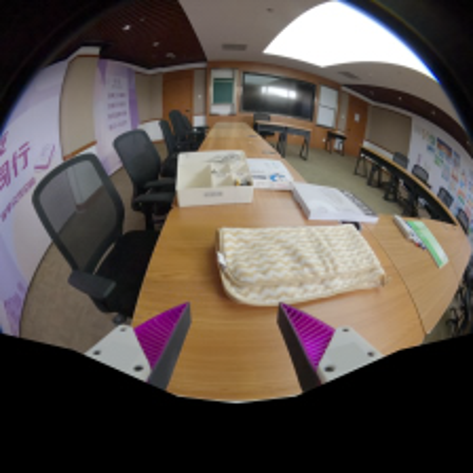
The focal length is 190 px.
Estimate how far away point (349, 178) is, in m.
3.223
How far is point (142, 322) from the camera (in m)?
0.241
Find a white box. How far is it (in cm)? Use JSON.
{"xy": [205, 178], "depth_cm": 55.3}
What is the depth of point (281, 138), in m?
3.536
